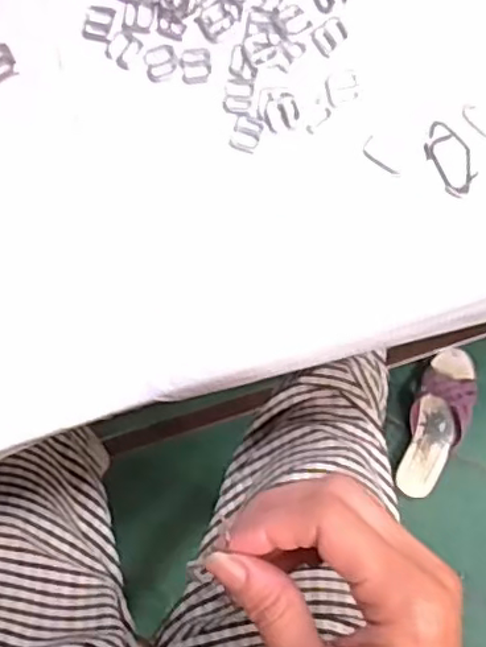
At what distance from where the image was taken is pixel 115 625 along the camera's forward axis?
1.595 ft

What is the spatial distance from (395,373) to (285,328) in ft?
2.752

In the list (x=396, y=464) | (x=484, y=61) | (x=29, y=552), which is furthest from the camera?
(x=396, y=464)

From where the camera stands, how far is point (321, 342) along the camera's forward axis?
1.200ft

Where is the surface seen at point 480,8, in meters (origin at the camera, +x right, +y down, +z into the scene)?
(0.118, -0.157, 0.372)

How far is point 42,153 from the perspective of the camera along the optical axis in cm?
39.5

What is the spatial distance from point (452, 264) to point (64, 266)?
19.5cm

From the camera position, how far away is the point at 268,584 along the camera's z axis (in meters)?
0.251

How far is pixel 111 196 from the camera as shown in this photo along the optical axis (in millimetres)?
388

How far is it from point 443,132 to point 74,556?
1.253 feet

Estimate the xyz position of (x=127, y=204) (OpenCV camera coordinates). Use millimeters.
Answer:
(-59, -61, 385)

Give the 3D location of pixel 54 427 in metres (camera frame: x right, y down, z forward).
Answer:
(-0.094, 0.052, 0.376)

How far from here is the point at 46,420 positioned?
37.7 centimetres

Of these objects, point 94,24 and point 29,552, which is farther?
point 29,552

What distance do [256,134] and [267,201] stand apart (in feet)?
0.113

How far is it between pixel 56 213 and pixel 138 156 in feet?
0.168

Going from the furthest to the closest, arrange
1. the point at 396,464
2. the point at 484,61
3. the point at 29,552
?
1. the point at 396,464
2. the point at 29,552
3. the point at 484,61

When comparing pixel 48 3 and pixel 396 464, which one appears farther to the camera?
pixel 396 464

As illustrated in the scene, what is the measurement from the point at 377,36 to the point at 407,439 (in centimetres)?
81.4

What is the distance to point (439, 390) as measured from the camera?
43.03 inches

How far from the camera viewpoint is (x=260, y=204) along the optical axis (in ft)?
1.234

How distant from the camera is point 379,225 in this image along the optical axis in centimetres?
36.7

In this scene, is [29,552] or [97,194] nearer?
[97,194]
